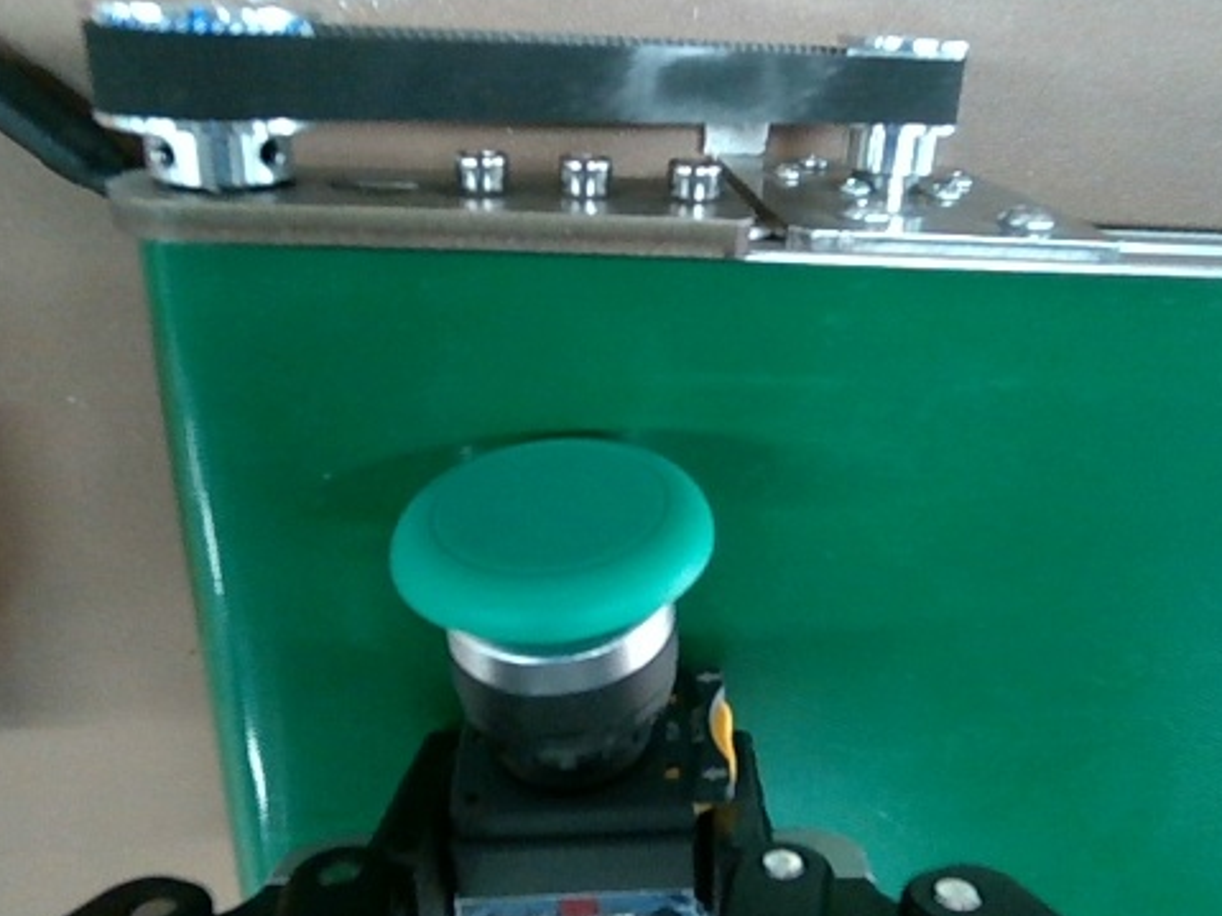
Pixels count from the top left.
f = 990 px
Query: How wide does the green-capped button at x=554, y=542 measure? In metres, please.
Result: 0.040
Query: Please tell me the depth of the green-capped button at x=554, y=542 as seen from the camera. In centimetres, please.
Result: 12.0
